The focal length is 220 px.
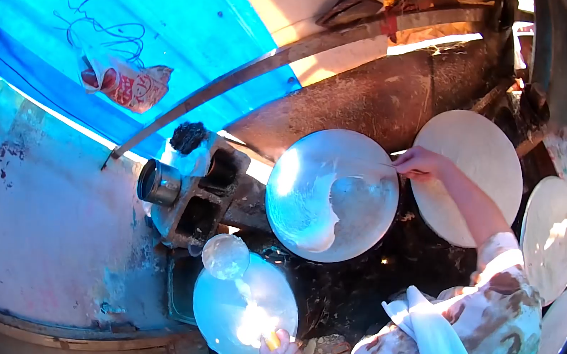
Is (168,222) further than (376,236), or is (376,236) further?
(168,222)

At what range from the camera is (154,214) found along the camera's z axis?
0.688 metres

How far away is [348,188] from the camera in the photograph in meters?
0.551

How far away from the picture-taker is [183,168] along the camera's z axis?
635 mm

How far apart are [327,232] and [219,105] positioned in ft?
1.841

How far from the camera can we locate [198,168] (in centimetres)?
61.7

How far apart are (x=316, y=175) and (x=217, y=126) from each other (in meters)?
0.477

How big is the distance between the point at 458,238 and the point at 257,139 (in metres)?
0.838

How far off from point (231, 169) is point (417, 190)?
1.911 feet

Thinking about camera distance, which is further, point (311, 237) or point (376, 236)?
point (311, 237)

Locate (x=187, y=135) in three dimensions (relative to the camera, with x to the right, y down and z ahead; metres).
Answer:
(-0.302, -0.132, 0.636)

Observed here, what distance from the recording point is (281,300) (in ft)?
1.681

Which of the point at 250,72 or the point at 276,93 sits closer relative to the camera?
the point at 250,72

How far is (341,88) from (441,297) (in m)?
0.676

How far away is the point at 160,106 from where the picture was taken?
67.8cm

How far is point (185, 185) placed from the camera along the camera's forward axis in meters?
0.624

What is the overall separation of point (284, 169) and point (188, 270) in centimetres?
87.0

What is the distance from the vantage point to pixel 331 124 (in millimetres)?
887

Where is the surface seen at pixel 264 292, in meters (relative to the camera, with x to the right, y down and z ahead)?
(-0.047, 0.309, 0.528)

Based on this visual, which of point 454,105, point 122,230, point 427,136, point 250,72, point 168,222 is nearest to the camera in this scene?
point 427,136

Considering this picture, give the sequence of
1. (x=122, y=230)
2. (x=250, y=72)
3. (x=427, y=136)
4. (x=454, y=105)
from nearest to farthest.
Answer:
1. (x=427, y=136)
2. (x=250, y=72)
3. (x=454, y=105)
4. (x=122, y=230)

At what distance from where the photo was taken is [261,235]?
102.5 cm

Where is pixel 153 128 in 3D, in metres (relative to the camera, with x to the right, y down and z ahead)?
(-0.529, -0.197, 0.763)
